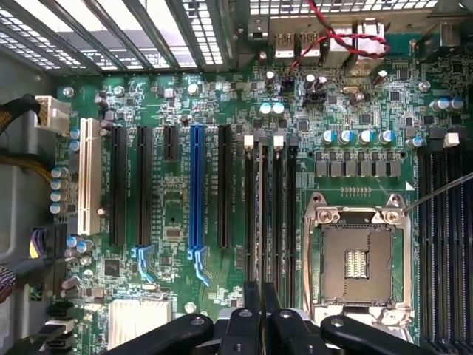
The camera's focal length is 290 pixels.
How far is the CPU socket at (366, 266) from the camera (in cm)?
20.6
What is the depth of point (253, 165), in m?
0.214
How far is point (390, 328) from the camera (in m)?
0.202
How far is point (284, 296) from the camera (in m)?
0.211
